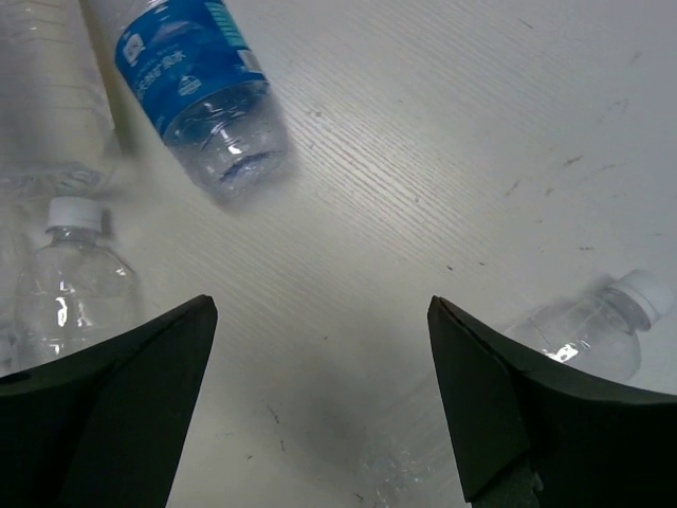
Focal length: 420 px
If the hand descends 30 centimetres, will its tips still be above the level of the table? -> no
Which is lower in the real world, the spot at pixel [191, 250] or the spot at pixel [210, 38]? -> the spot at pixel [191, 250]
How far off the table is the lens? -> 28.8 centimetres
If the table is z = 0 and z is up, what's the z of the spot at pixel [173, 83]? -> 5.2 centimetres
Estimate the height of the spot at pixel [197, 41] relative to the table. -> 4.8 centimetres
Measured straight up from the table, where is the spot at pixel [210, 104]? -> 5.3 centimetres
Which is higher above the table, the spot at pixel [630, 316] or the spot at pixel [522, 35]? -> the spot at pixel [630, 316]
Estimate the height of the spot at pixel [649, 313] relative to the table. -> 3.7 centimetres
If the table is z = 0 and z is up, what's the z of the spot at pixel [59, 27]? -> 5.1 centimetres
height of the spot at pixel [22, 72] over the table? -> 7.1 centimetres
